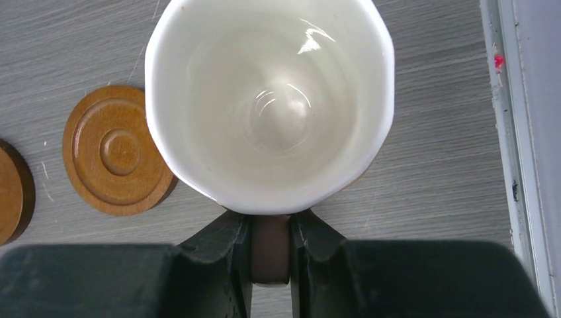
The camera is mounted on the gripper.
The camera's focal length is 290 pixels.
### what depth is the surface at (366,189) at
8.5 in

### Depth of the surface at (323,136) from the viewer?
4.7 in

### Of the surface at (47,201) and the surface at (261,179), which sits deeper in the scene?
the surface at (47,201)

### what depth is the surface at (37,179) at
10.5 in

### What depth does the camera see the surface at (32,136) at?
10.5 in

